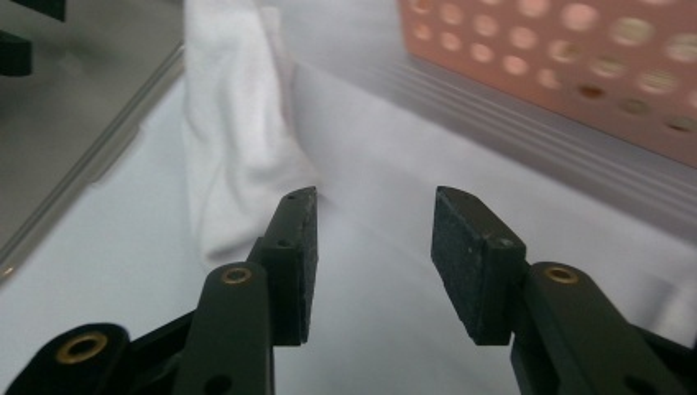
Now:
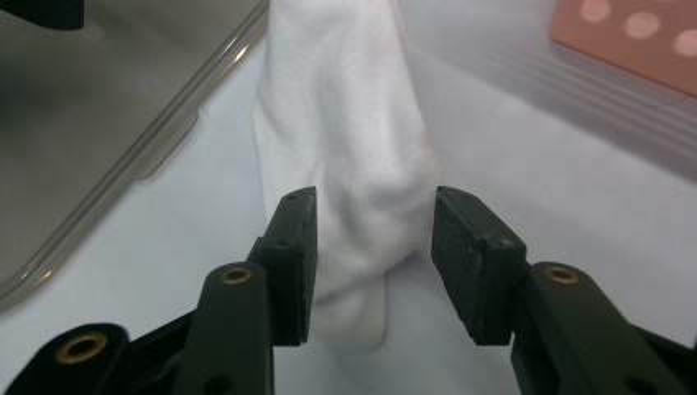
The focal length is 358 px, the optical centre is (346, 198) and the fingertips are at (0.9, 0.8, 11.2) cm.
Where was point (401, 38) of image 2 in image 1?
[277, 59]
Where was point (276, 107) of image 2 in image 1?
[194, 117]
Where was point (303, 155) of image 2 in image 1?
[214, 152]
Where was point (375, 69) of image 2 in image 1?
[253, 84]
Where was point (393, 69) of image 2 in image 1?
[267, 84]
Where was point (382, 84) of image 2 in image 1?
[258, 95]
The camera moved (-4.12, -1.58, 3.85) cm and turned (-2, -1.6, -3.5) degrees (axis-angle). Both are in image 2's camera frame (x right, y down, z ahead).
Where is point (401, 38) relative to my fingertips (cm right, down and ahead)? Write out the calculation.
Match in image 1: (277, 59)
Lens distortion: small
With the camera's turn undone = (277, 59) rotated by (2, 1.6, 3.5) degrees = (295, 41)
Shift in x = 295 − 401 = -106 px
Pixels from centre = 295 − 346 = -51 px
Depth = (focal length × move right − pixels from centre × move ahead) / shift = (358 × (-4.12) − (-51) × 3.85) / (-106) = (-1474.96 − (-196.35)) / (-106) = -1278.61 / (-106) = 12.1 cm
Right of the camera = (x − centre x) × depth / focal length = (401 − 346) × 12.1 / 358 = 1.9 cm
Down from the camera = (y − centre y) × depth / focal length = (38 − 198) × 12.1 / 358 = -5.4 cm
From the fingertips = (right, down, depth) − fingertips = (1.9, -5.4, 12.1) − (0.9, 0.8, 11.2) = (1.0, -6.2, 0.9) cm
Between the fingers? no
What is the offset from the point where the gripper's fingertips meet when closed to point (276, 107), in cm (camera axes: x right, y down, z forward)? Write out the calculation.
Match in image 1: (194, 117)
Lens distortion: small
With the camera's turn undone = (194, 117) rotated by (2, 1.6, 3.5) degrees = (210, 96)
Shift in x = 210 − 276 = -66 px
Pixels from centre = 210 − 346 = -136 px
Depth = (focal length × move right − pixels from centre × move ahead) / shift = (358 × (-4.12) − (-136) × 3.85) / (-66) = (-1474.96 − (-523.6)) / (-66) = -951.36 / (-66) = 14.4 cm
Right of the camera = (x − centre x) × depth / focal length = (276 − 346) × 14.4 / 358 = -2.8 cm
Down from the camera = (y − centre y) × depth / focal length = (107 − 198) × 14.4 / 358 = -3.7 cm
From the fingertips = (right, down, depth) − fingertips = (-2.8, -3.7, 14.4) − (0.9, 0.8, 11.2) = (-3.7, -4.5, 3.2) cm
Between the fingers? no
